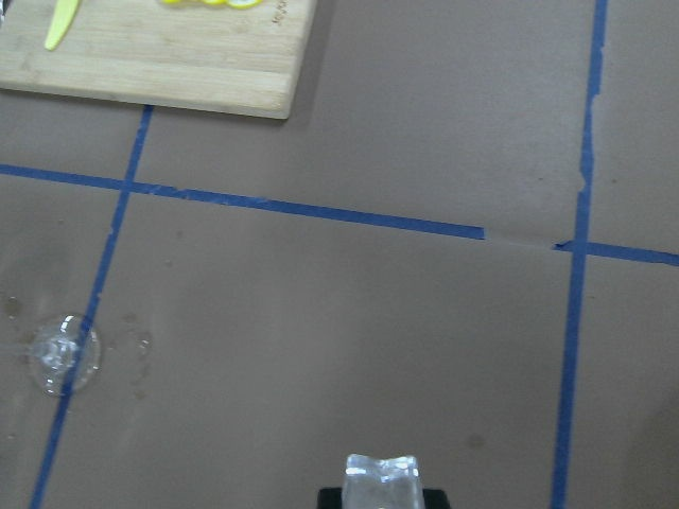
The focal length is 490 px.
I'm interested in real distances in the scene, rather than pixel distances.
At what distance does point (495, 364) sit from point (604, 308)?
0.09m

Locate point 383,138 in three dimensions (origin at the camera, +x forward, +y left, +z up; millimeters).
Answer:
(429, -37, 100)

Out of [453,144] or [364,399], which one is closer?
[364,399]

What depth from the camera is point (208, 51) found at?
1.509 ft

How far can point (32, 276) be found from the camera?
1.481ft

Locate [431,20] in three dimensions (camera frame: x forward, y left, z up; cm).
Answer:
(44.9, -8.3, 21.3)

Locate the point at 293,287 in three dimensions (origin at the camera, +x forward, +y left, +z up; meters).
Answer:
(0.409, 0.040, -0.029)

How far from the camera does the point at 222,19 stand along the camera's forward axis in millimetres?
466

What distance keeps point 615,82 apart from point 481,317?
0.23 m

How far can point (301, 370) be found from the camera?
0.39 m

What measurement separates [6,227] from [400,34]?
41.5 centimetres

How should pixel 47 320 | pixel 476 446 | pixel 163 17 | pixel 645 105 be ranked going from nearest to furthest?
pixel 476 446
pixel 645 105
pixel 47 320
pixel 163 17

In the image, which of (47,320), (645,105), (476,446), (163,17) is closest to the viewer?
(476,446)

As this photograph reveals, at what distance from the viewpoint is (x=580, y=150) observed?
15.66 inches

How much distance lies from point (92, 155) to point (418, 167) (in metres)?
0.31

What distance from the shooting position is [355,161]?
1.402 feet

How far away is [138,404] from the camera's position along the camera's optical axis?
16.00 inches

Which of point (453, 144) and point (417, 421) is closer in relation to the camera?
point (417, 421)

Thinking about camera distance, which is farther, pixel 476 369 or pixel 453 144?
pixel 453 144

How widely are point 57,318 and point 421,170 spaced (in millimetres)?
346

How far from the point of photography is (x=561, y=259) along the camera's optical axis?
1.244 ft

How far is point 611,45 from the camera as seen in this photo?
0.42m

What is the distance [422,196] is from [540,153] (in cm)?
10.2
